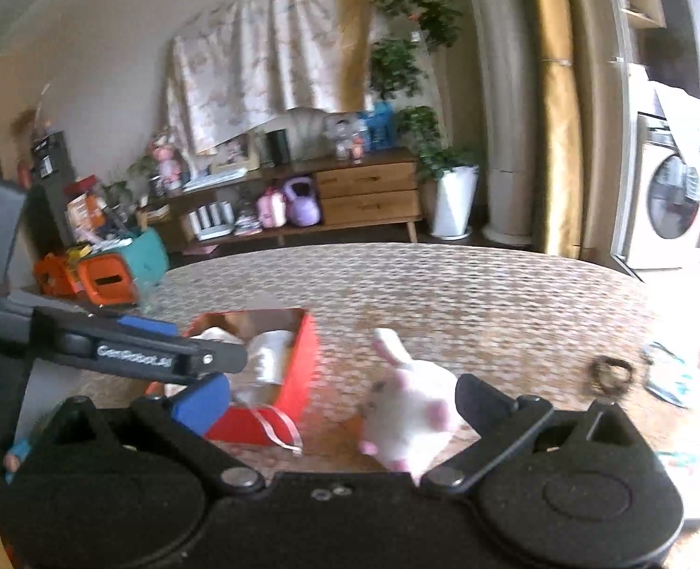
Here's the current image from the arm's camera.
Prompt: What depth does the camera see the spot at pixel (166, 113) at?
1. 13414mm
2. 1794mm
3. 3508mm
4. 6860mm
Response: 2

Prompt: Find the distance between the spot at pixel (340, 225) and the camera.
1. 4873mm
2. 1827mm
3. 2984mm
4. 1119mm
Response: 2

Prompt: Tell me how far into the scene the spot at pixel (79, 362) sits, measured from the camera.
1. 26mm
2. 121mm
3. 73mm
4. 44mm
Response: 2

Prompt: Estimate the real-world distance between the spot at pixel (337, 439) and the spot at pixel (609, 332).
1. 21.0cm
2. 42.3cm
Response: 2

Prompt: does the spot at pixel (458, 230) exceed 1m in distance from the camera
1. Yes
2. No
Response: 1

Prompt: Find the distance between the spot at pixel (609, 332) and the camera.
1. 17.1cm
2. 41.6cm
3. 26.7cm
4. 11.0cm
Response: 2

